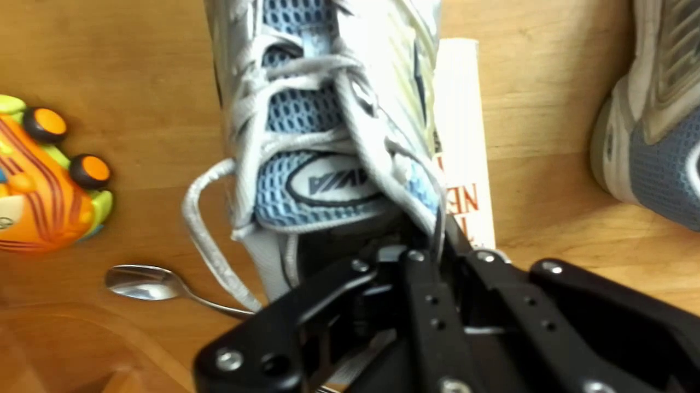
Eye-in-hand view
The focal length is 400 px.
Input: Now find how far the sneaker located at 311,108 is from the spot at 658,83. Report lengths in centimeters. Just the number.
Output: 23.6
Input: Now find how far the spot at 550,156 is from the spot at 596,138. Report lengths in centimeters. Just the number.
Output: 3.3
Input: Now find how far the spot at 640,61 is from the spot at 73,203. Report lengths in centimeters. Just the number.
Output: 40.7
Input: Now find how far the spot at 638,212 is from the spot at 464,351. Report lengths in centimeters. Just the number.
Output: 34.0
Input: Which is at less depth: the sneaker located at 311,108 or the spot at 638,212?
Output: sneaker located at 311,108
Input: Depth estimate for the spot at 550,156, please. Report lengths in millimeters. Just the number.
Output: 317
